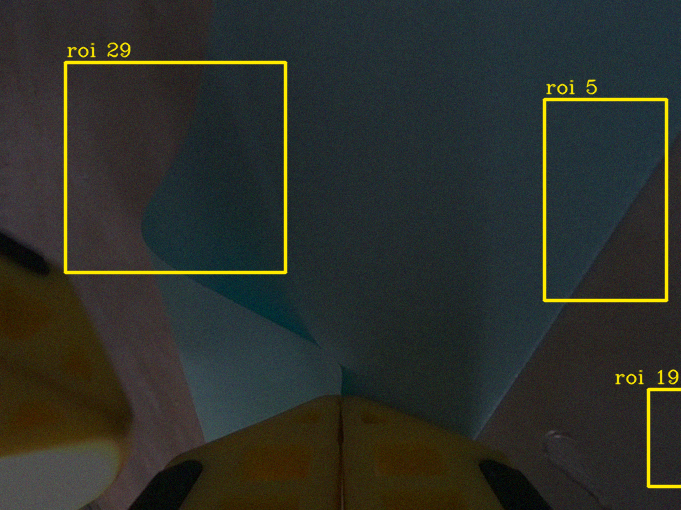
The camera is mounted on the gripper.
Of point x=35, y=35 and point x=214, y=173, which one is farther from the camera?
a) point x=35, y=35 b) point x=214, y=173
a)
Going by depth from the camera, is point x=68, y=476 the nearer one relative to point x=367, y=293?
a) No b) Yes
b)
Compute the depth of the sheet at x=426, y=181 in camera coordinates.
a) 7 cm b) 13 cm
a)
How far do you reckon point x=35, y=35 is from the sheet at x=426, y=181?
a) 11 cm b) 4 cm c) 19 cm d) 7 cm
c)
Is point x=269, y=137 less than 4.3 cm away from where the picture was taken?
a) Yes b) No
b)
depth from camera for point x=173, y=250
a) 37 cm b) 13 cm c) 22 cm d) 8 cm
b)
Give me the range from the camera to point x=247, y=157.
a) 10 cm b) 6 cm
a)
